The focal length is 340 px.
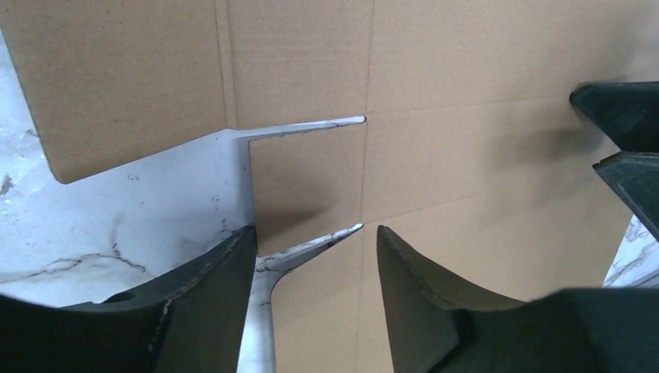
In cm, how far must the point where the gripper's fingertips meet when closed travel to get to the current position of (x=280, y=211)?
2.0

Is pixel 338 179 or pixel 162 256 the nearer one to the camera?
pixel 162 256

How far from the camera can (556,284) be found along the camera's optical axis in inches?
14.01

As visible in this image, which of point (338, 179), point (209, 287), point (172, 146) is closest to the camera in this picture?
point (209, 287)

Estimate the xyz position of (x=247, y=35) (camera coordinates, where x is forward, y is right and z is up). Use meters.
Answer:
(0.120, -0.030, 0.055)

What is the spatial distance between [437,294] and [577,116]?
24.2 cm

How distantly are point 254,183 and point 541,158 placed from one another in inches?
8.29

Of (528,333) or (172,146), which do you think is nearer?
(528,333)

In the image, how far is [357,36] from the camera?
0.458ft

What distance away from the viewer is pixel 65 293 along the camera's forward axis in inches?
4.97

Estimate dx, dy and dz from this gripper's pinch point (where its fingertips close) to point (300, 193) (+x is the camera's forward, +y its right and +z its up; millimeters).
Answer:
(8, -8, 17)

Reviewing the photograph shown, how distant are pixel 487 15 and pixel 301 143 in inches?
4.52

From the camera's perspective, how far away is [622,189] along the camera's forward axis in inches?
6.82

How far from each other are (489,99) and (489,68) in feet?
0.056

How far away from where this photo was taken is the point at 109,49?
9.9 centimetres

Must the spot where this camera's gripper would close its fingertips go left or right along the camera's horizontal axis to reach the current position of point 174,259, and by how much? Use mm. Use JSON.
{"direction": "left", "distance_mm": 60}

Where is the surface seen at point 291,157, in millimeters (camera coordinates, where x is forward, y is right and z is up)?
(147, -18, 14)

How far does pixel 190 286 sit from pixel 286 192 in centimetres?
7.6

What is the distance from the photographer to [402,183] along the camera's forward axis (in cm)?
18.6

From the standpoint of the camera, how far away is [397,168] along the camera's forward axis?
0.589ft

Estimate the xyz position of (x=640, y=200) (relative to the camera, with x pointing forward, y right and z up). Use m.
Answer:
(0.173, 0.160, -0.006)

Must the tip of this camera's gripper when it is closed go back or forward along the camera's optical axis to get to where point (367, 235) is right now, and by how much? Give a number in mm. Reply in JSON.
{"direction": "forward", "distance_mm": 41}

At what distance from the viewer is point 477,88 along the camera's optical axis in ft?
0.603

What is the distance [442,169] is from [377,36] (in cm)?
8.9

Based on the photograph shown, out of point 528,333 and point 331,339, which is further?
point 331,339

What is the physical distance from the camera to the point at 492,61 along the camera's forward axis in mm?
181

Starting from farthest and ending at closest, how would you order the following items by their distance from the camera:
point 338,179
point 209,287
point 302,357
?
point 302,357 > point 338,179 > point 209,287
